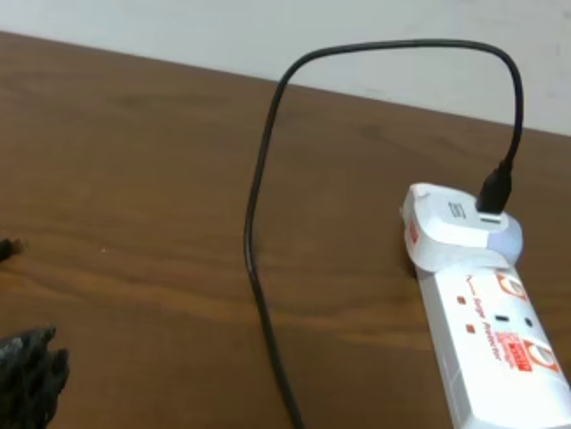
Operator: In the wrist camera image, does the gripper need to move up or down to point straight at the white adapter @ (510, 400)? Answer in a sentence.
Robot: In the wrist camera frame, the gripper points at the white adapter by going down.
Operator: How far does the white adapter lie from the point of view of this shot? (in m) Round it. Answer in a sentence.
Robot: As far as I can tell, the white adapter is 0.28 metres from the camera.
Operator: With respect to the gripper, is the white adapter located on the left or on the right? Answer in a sentence.
Robot: The white adapter is positioned to the gripper's right.
